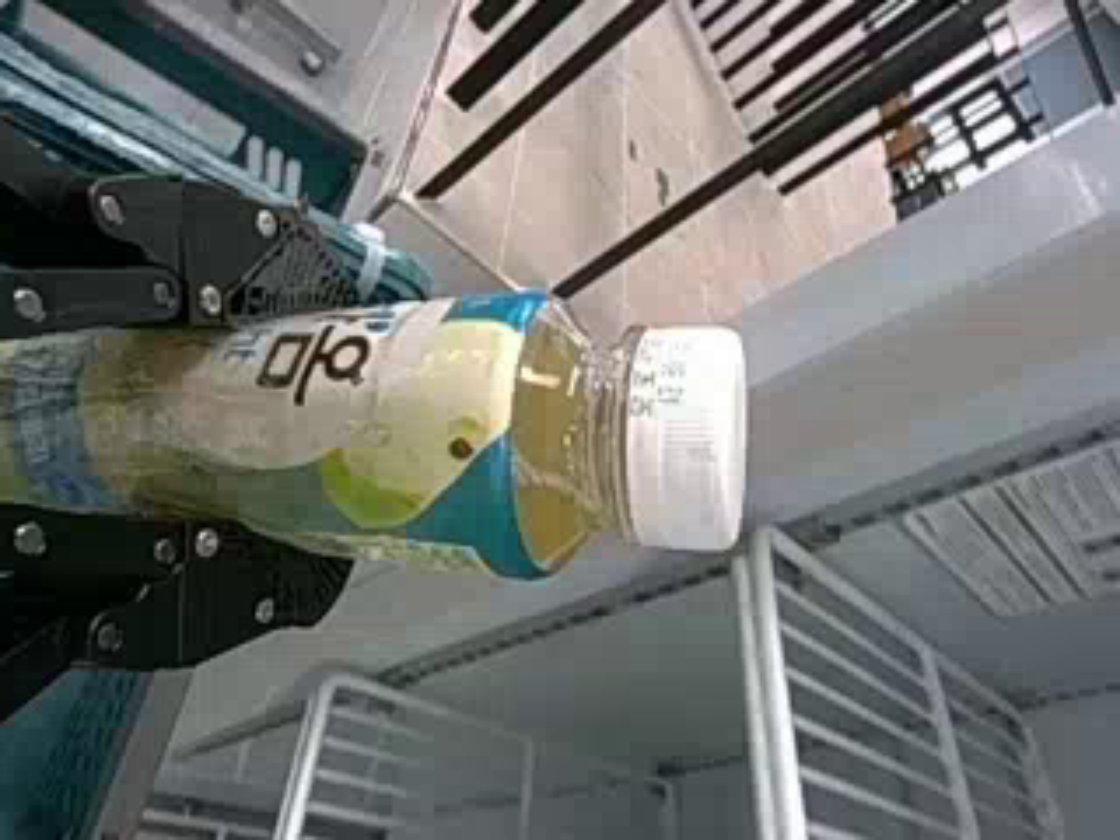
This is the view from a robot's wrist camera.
Query: In a horizontally flipped copy of this photo, which side of the cap at [687, 376] would the bottle at [432, 432] be on: left or right?
Result: right
Query: In the camera image, which way does the gripper travel when it goes straight from the bottle at [432, 432] over to the cap at [687, 376]: right or left?
Result: right
